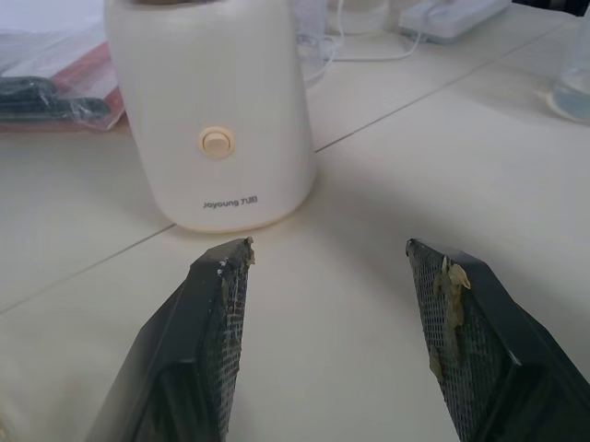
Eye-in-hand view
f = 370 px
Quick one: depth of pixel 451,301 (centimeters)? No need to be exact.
8
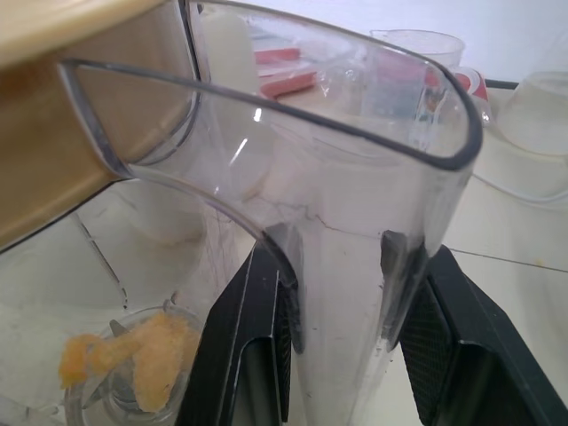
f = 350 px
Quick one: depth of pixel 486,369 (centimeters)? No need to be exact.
6
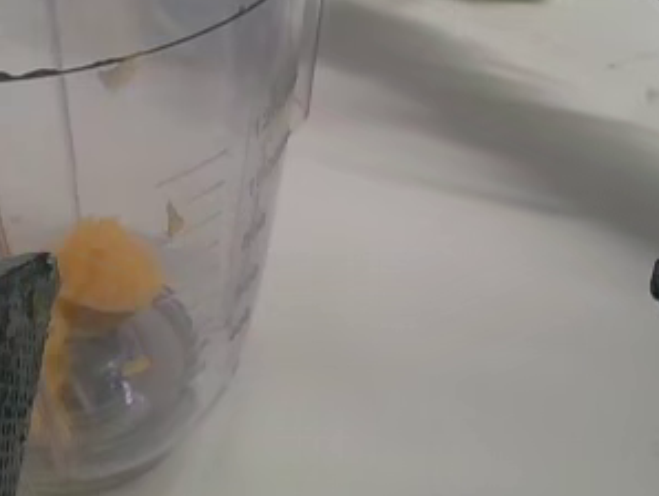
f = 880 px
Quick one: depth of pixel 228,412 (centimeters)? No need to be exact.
28
